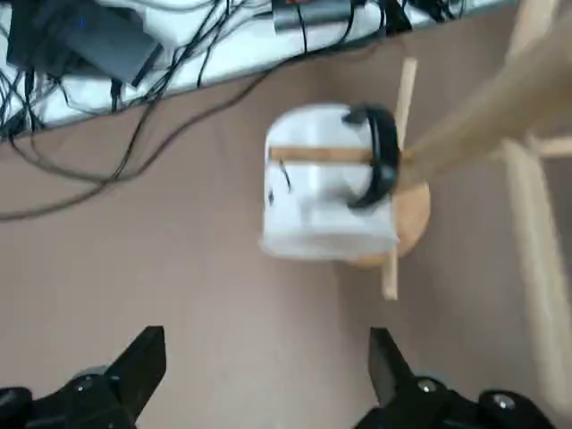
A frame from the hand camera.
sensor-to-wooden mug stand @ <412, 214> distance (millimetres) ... 399
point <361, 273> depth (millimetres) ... 417
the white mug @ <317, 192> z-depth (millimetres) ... 190
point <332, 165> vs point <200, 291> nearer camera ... point <332, 165>
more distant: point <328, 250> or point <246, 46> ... point <246, 46>
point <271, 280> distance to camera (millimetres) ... 421
